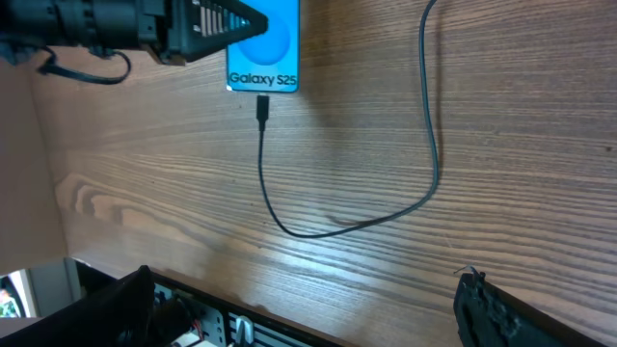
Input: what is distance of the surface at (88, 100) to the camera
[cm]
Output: Around 62.1 cm
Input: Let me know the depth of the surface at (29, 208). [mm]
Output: Around 772 mm
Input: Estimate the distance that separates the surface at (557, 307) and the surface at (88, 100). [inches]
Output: Around 30.8 in
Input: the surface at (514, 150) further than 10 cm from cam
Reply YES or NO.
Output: YES
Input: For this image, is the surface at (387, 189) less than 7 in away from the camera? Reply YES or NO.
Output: NO
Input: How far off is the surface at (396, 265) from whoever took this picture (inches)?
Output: Around 12.8 in
